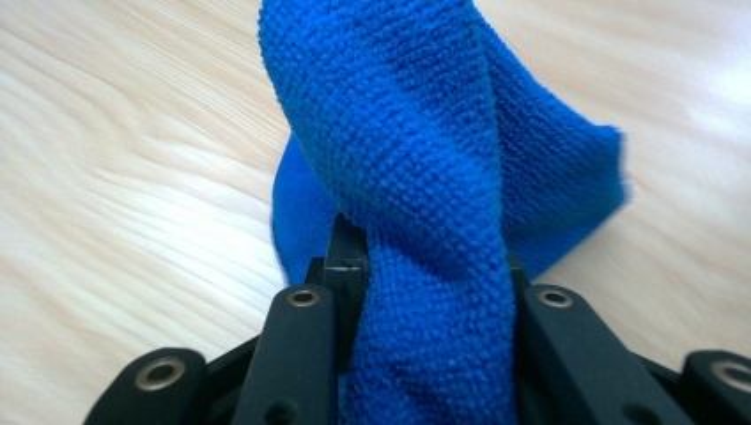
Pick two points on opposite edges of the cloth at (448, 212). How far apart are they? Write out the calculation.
Physical span ≈ 12.2 cm
Endpoints: (273, 212), (611, 212)
Apparent span = 611 - 273 = 338 px
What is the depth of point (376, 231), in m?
0.082
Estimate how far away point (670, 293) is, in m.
0.145
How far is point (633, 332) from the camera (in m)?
0.137
